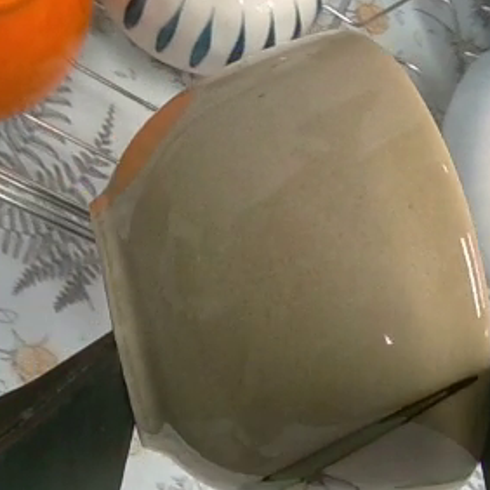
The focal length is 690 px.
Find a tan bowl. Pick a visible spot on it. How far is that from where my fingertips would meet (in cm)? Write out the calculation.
Where the fingertips would meet: at (305, 346), depth ≈ 14.9 cm
Tan bowl: at (294, 216), depth ≈ 12.1 cm
Ahead = object depth - fingertip depth = 12.1 - 14.9 = -2.8 cm
Right of the fingertips ≈ -0.2 cm
Down from the fingertips ≈ -2.6 cm
Distance = sqrt(ahead^2 + right^2 + down^2) = sqrt((-2.8)^2 + (-0.2)^2 + (-2.6)^2) = 3.8 cm
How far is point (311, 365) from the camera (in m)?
0.120
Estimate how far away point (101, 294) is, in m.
0.315
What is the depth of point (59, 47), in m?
0.255
